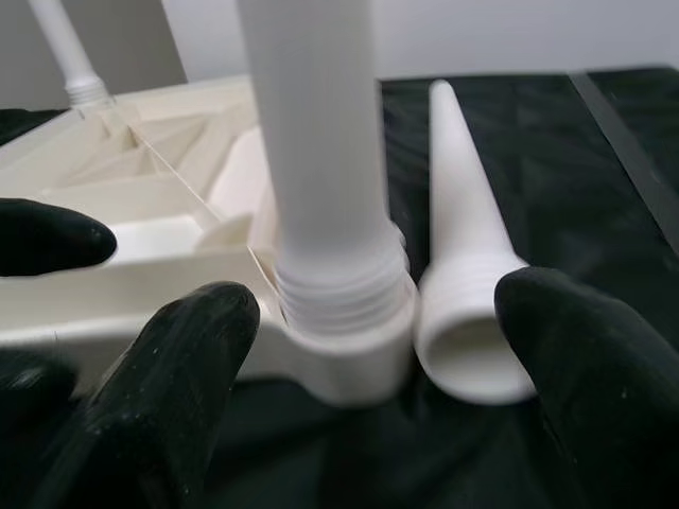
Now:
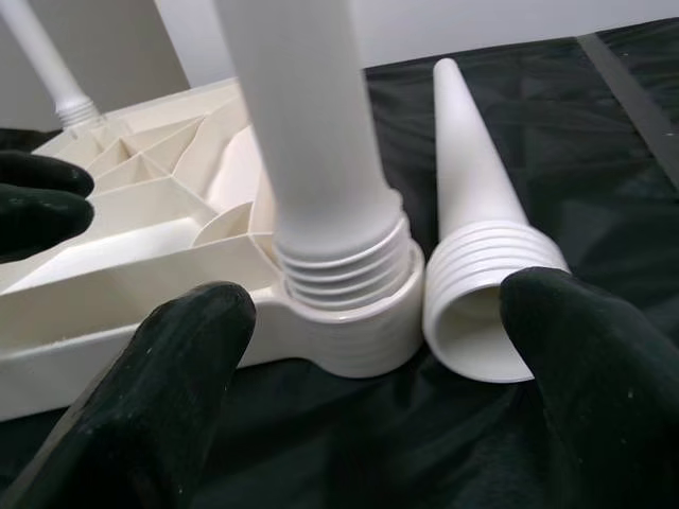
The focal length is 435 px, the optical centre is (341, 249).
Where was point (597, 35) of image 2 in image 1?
[588, 75]
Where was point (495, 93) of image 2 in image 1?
[493, 120]
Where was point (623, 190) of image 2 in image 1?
[611, 224]
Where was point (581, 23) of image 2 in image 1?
[574, 61]
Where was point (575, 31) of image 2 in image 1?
[568, 68]
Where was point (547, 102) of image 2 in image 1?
[542, 134]
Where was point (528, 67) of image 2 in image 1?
[524, 97]
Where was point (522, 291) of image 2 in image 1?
on the gripper
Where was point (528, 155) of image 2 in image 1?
[524, 183]
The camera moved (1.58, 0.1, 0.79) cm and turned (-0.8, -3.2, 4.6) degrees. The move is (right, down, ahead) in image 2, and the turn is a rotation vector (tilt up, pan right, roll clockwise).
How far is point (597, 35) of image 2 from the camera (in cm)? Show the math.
Match in image 1: (588, 75)
Lens distortion: small
Without the rotation = (588, 75) rotated by (0.8, 3.2, -4.6) degrees = (607, 41)
Disparity in x = 607 - 597 = 10 px
Pixels from centre = 607 - 341 = 266 px
Depth = (focal length × move right - pixels from centre × move ahead) / disparity = (435 × 1.58 - 266 × 0.79) / 10 = (687.3 - 210.14) / 10 = 477.16 / 10 = 47.7 cm
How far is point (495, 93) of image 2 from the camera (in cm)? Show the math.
Match in image 1: (493, 120)
Lens distortion: small
Without the rotation = (493, 120) rotated by (0.8, 3.2, -4.6) degrees = (510, 98)
Disparity in x = 510 - 495 = 15 px
Pixels from centre = 510 - 341 = 169 px
Depth = (focal length × move right - pixels from centre × move ahead) / disparity = (435 × 1.58 - 169 × 0.79) / 15 = (687.3 - 133.51) / 15 = 553.79 / 15 = 36.9 cm
